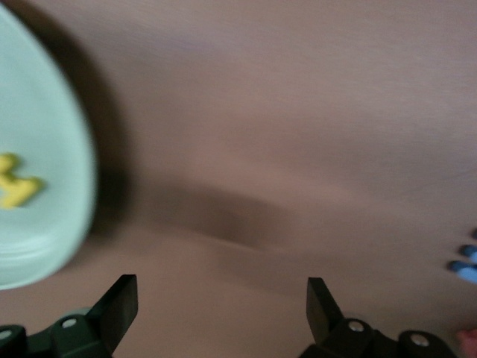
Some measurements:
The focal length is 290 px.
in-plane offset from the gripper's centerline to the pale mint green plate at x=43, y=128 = 11.4 centimeters to the left / 9.4 centimeters up
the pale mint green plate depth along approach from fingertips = 2.5 centimeters
